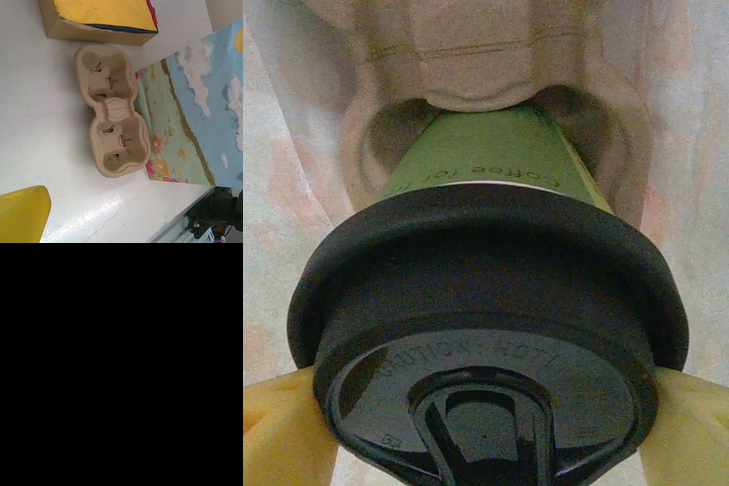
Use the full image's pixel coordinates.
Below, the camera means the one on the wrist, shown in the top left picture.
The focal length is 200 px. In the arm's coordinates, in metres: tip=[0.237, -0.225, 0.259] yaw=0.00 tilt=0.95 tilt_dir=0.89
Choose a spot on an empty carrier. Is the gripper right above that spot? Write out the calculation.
Empty carrier: at (112, 116)
Spot straight below the gripper: (32, 178)
Gap right in the picture: about 0.093 m
Gap up in the picture: about 0.092 m
Picture right, in the arm's axes = (cos(yaw), sin(yaw)) = (cos(0.00), sin(0.00)) = (1.000, 0.000)
Picture up, in the arm's axes = (-sin(yaw), cos(yaw)) = (0.000, 1.000)
Move = gap right * picture right + gap up * picture up = 0.093 * (1.000, 0.000) + 0.092 * (0.000, 1.000) = (0.093, 0.092) m
Goal = tip + move = (0.237, -0.225) + (0.093, 0.092) = (0.330, -0.133) m
Distance to move = sqrt(0.093^2 + 0.092^2) = 0.131 m
Lined up (within 0.02 m)? 0.131 >= 0.02, so no
